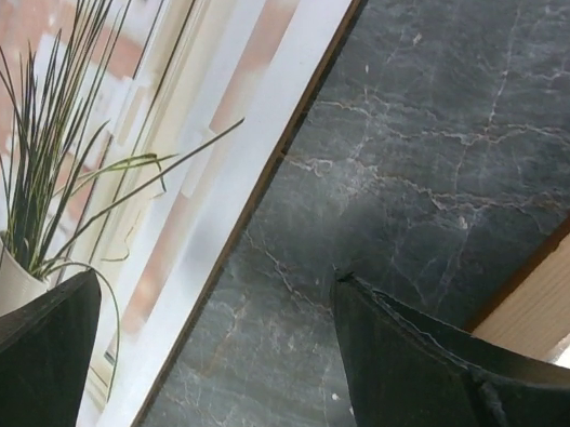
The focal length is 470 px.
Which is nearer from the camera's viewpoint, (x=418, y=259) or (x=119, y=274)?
(x=418, y=259)

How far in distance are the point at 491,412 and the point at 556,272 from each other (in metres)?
0.07

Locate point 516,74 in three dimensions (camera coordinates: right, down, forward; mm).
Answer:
(61, -37, 135)

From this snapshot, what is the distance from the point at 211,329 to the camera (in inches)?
7.12

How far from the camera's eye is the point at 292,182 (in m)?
0.16

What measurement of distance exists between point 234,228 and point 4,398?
105 mm

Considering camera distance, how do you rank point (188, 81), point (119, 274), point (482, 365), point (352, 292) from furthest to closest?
1. point (119, 274)
2. point (188, 81)
3. point (352, 292)
4. point (482, 365)

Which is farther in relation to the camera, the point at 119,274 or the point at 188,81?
the point at 119,274

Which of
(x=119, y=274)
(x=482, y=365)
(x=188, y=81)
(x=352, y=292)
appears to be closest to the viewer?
(x=482, y=365)

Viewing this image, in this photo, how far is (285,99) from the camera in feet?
0.53

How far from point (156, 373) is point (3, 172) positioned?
0.13m

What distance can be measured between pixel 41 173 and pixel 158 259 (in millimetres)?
79

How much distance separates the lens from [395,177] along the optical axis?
149 millimetres

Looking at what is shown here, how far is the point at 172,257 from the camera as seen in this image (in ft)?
0.61

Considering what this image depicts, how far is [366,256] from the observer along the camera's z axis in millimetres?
155

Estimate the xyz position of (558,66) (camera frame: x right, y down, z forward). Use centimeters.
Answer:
(6.9, -3.8, 13.1)

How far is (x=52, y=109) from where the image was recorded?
20.6cm

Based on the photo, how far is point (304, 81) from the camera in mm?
157

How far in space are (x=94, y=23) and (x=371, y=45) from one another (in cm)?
11.8

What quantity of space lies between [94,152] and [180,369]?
0.10m

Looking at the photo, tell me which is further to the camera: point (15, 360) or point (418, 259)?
point (418, 259)

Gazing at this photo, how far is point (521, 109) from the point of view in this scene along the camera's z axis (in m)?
0.14

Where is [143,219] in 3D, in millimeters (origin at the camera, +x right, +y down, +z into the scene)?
(-59, 3, 189)
